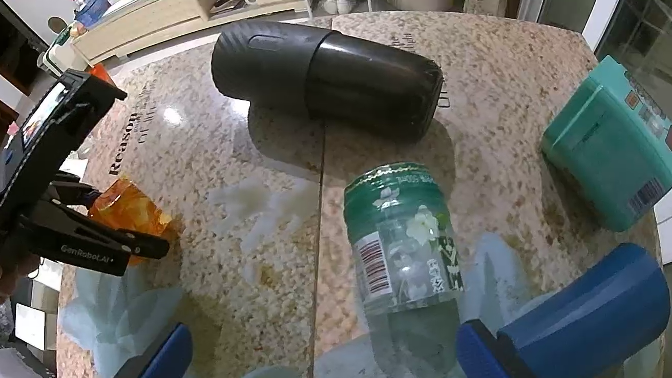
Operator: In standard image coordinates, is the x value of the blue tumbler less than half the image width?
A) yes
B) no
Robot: B
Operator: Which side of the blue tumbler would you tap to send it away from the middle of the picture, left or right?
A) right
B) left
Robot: B
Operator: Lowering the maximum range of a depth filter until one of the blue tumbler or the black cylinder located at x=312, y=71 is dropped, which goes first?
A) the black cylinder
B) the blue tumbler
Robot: A
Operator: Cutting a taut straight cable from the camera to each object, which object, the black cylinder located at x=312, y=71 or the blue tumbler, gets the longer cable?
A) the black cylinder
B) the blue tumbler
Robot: A
